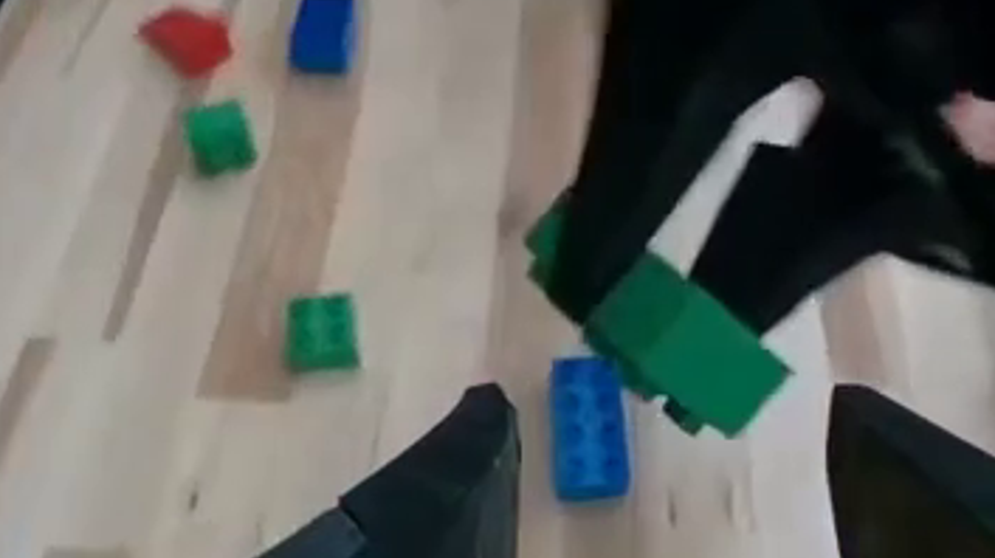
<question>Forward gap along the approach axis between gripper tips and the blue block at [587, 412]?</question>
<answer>27.6 cm</answer>
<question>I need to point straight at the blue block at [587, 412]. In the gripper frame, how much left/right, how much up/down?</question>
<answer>left by 0.8 cm and down by 14.9 cm</answer>
